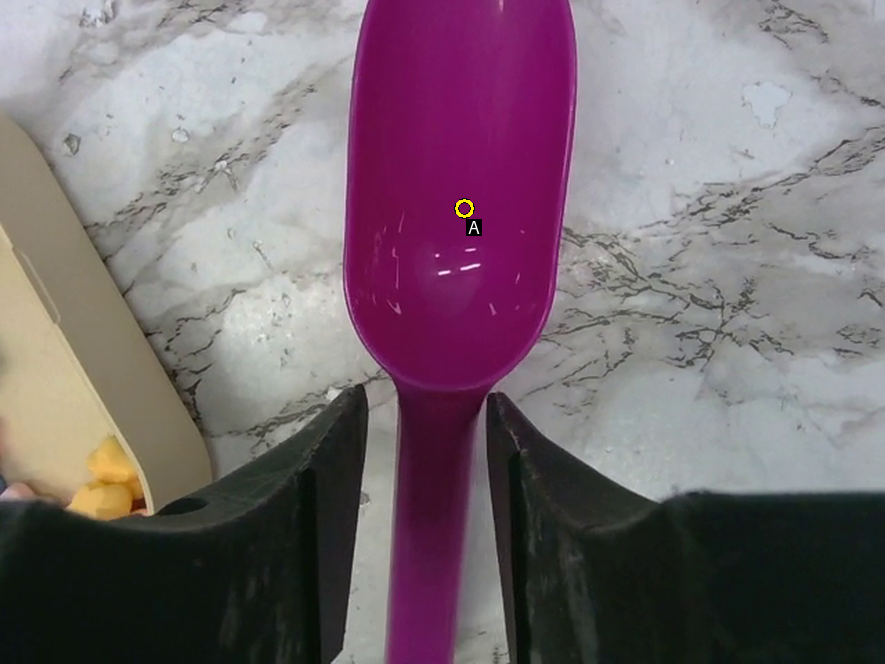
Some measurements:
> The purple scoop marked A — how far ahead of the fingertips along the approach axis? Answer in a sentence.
The purple scoop marked A lies ahead of the gripper tips, along the gripper axis, by 3.4 centimetres.
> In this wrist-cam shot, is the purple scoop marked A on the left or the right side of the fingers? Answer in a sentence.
Horizontally, the purple scoop marked A is offset from the gripper to the right.
